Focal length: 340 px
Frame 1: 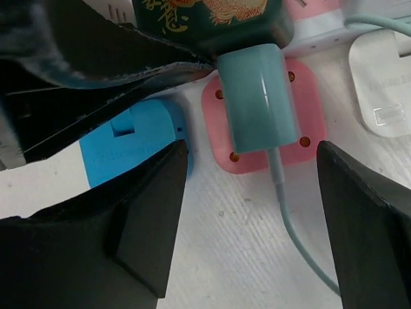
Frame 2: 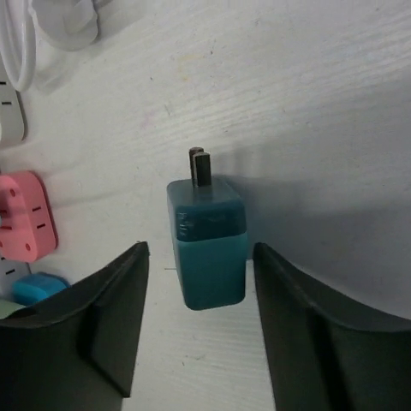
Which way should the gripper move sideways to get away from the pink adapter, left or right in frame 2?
right
